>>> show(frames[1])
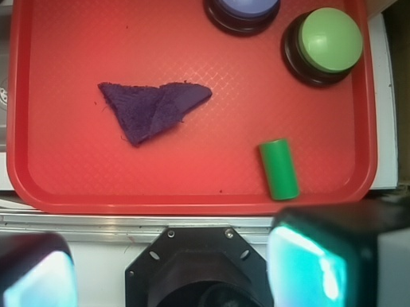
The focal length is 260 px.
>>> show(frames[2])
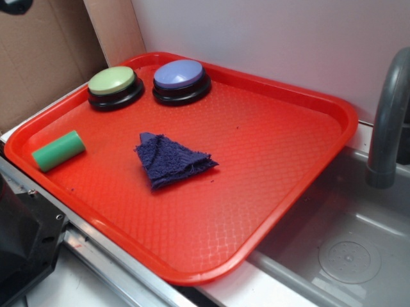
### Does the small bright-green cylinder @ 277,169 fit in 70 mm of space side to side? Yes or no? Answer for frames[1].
yes

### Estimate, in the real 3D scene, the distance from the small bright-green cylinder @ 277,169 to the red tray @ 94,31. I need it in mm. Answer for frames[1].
approx. 252 mm

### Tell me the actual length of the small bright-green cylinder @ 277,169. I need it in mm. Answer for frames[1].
approx. 63 mm

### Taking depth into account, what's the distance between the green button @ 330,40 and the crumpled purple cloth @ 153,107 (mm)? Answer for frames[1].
approx. 193 mm

